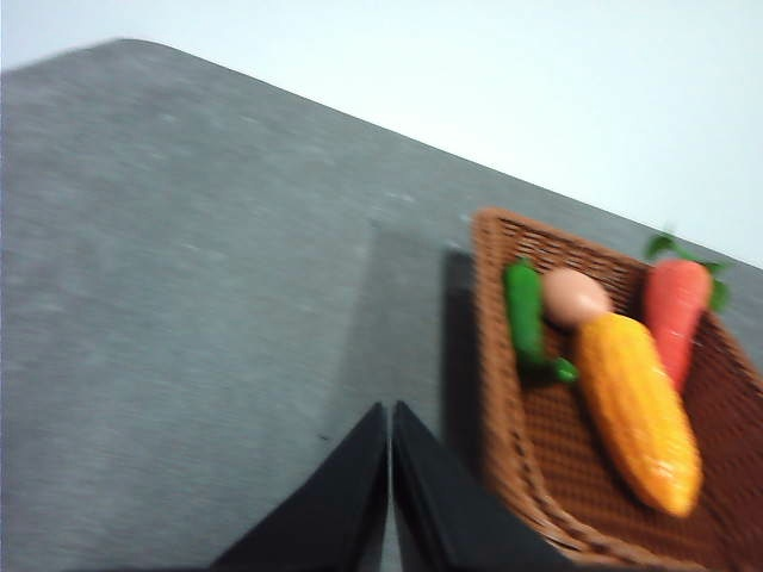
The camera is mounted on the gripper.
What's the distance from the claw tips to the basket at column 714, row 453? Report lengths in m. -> 0.289 meters.
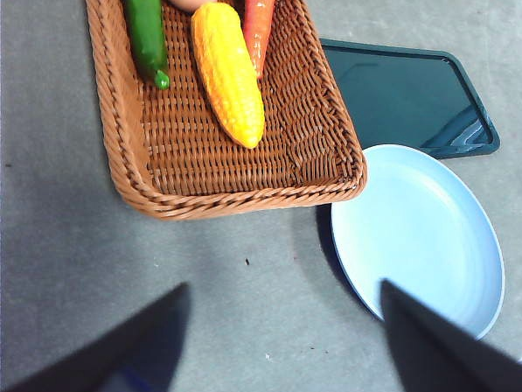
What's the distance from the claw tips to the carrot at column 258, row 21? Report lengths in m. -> 0.318 meters.
